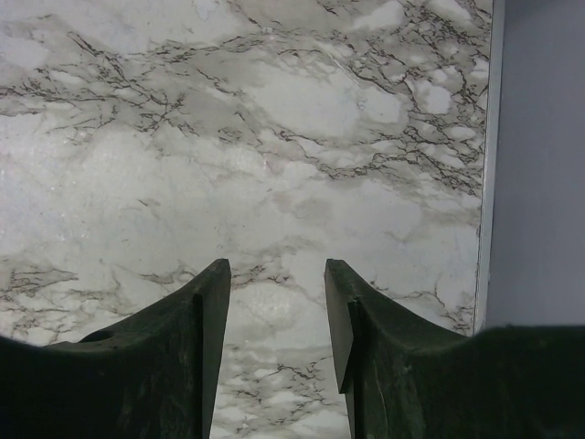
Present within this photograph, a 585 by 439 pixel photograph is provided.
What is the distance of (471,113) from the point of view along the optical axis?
0.274 metres

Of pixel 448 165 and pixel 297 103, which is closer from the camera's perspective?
pixel 297 103

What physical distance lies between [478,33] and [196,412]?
309mm

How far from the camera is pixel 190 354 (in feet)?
0.290

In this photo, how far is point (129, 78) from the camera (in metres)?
0.231

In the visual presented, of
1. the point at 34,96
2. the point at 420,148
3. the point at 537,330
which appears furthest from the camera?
the point at 420,148

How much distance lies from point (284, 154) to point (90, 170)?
0.418 feet

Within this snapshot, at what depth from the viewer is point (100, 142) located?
0.756 feet

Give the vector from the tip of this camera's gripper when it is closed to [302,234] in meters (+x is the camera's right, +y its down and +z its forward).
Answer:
(0.012, -0.009, 0.109)

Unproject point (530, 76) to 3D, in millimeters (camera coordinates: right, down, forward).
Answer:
(182, -111, 273)

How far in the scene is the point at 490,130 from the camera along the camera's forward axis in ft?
0.913

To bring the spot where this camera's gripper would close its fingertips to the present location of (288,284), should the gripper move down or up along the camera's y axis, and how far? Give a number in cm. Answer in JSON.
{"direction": "down", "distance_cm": 2.7}

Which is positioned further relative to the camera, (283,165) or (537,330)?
(283,165)

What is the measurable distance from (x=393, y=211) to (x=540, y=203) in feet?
0.375

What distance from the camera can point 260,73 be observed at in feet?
0.803

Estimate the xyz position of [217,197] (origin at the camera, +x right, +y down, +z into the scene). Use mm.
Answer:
(-53, -16, 246)

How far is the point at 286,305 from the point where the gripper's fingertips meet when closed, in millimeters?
118

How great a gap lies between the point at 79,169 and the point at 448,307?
28.4 centimetres

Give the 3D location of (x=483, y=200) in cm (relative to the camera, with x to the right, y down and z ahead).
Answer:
(14.9, -1.6, 28.1)

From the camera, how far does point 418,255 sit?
0.275 metres

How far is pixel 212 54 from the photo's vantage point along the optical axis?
0.238 m

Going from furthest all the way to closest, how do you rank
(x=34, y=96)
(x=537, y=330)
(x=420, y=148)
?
(x=420, y=148), (x=34, y=96), (x=537, y=330)

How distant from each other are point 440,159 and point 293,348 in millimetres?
179

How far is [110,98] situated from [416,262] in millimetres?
244

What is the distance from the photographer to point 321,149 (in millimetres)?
256

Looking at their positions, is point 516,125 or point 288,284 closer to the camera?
point 288,284

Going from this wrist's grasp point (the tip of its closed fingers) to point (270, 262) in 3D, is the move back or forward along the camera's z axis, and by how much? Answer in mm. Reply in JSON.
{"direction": "forward", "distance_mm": 106}
